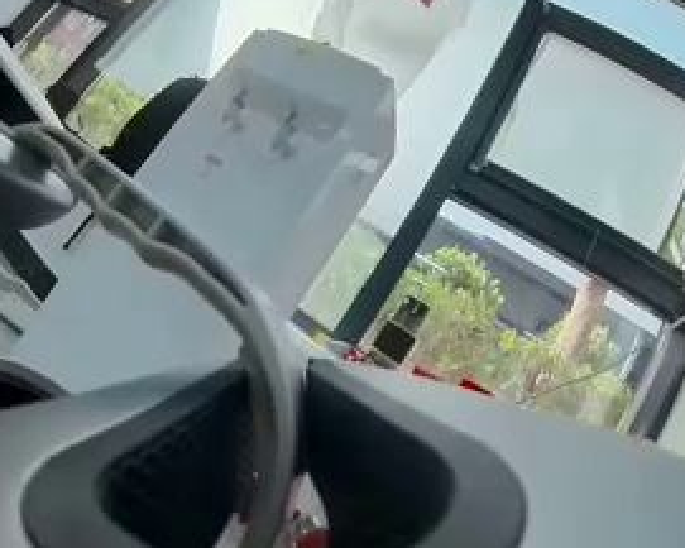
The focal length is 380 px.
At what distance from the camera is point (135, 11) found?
1.409m

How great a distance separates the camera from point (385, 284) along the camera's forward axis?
1.083 meters

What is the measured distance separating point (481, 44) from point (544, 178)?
0.583 metres

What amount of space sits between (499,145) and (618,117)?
0.499 m

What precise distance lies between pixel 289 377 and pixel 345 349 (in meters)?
0.825

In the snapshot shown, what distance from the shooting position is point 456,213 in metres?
1.194

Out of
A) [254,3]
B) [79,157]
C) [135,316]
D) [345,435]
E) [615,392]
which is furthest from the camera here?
[254,3]

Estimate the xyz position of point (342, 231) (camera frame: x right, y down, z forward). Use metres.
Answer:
(0.001, -0.083, 0.751)

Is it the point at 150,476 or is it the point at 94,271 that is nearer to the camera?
the point at 150,476

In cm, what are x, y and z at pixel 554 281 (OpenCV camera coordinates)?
(65.7, 4.4, 115.0)

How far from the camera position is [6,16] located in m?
1.407

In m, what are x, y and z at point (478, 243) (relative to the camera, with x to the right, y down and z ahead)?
(0.425, -0.084, 1.180)

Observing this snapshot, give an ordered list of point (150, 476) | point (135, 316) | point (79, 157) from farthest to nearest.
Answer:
point (135, 316) > point (79, 157) > point (150, 476)

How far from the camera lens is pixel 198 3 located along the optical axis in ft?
4.742

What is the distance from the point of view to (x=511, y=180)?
1.129 m

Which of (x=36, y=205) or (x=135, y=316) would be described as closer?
(x=36, y=205)

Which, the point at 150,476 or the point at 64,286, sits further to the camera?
the point at 64,286

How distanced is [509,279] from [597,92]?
79.4cm

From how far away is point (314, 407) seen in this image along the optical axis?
0.098 m

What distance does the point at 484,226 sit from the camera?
118.4cm

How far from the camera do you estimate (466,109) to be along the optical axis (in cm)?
122.3

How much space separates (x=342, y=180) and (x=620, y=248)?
0.991 metres

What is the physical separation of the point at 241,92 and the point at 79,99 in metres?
1.399
